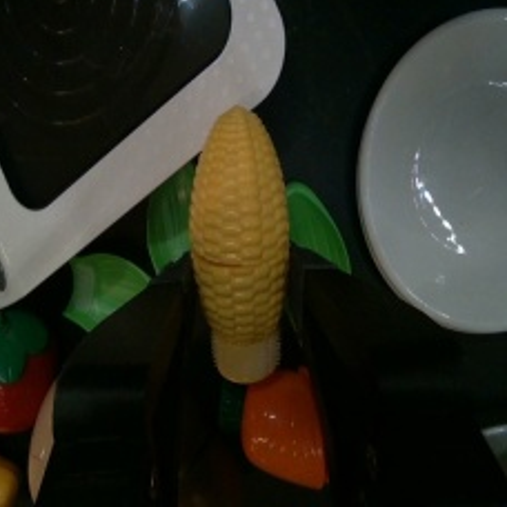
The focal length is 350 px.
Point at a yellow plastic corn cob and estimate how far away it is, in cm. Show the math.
Pixel: (239, 207)
Endpoints: (192, 244), (287, 244)
Size in pixels = 287 - 192 = 95 px
True size ≈ 3.3 cm
Depth = focal length · true size / size in pixels = 350 · 3.3 / 95 = 12.2 cm
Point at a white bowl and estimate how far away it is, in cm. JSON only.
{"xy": [432, 187], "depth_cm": 16.4}
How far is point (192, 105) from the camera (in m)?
0.151
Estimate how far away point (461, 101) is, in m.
0.159
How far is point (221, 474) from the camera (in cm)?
16.5
